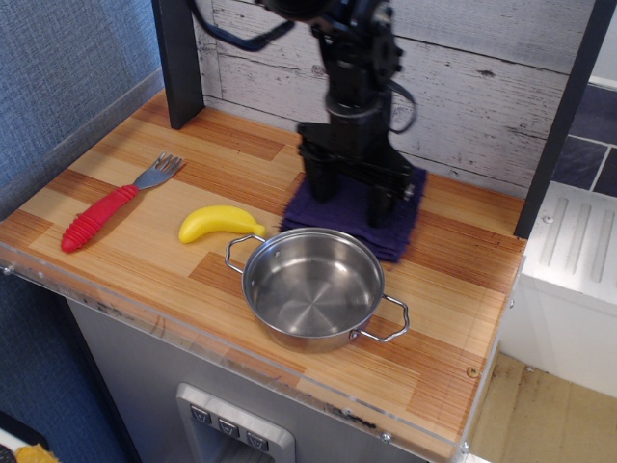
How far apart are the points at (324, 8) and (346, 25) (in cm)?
4.1
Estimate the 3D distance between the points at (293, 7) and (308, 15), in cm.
0.9
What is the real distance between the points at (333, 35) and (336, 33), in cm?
1.6
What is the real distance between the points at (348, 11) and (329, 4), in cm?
4.5
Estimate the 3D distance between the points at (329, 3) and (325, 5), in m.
0.005
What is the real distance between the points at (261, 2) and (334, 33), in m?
0.052
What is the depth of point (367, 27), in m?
0.348
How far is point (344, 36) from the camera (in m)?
0.348
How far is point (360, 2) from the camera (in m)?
0.328
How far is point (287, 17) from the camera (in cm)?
30.0
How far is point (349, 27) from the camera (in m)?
0.328
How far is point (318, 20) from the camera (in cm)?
31.9
